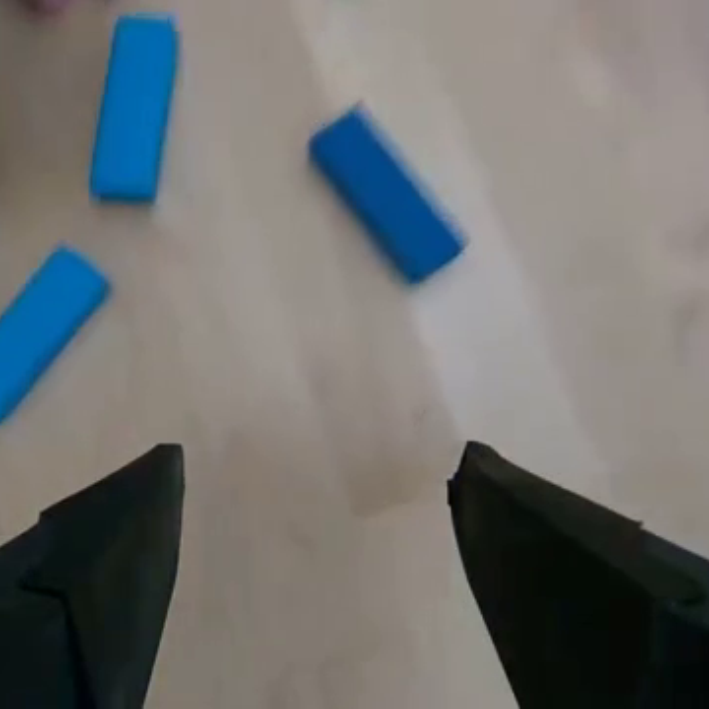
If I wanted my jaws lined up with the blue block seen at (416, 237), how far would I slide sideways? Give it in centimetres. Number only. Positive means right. 4.8
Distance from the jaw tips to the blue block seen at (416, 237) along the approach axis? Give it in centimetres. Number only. 15.1
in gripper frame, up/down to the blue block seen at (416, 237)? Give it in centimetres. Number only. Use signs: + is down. -1.3
